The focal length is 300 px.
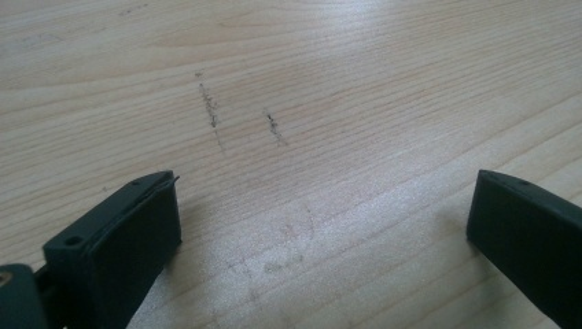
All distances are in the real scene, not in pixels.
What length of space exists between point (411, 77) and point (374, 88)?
0.017 metres

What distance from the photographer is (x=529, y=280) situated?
6.7 centimetres

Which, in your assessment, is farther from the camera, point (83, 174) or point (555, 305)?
point (83, 174)

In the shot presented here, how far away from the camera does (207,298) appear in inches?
3.46

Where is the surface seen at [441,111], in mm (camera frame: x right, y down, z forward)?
(60, -21, 117)

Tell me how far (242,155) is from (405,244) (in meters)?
0.063

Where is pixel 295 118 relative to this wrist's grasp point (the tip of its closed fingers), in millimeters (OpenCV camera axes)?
(-8, -24, 4)

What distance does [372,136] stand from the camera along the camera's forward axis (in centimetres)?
11.2

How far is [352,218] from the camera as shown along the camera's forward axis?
3.87 inches

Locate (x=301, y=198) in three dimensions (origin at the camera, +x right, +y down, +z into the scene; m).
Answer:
(0.004, 0.012, 0.102)

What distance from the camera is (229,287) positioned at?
0.293ft

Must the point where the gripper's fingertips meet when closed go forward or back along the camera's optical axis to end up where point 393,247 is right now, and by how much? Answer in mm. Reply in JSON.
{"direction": "back", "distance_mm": 19}

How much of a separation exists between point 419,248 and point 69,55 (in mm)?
164

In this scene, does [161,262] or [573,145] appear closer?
[161,262]

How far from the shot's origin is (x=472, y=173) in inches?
4.13

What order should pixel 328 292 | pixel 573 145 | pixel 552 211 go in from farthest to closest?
pixel 573 145 → pixel 328 292 → pixel 552 211

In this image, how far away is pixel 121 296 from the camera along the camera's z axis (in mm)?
61

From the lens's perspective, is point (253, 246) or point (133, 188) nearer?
point (133, 188)

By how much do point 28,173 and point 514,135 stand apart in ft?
0.592

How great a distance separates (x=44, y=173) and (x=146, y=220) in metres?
0.068

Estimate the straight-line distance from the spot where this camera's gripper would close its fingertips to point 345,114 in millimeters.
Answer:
29

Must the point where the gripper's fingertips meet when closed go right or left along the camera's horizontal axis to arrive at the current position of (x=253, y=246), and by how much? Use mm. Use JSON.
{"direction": "left", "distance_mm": 22}

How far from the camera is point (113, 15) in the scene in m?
0.144

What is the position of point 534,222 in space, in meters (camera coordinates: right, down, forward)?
(0.054, 0.013, 0.064)

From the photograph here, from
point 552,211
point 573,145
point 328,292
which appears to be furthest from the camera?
point 573,145

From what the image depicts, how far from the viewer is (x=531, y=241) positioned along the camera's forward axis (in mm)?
66

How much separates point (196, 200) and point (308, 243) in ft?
0.132
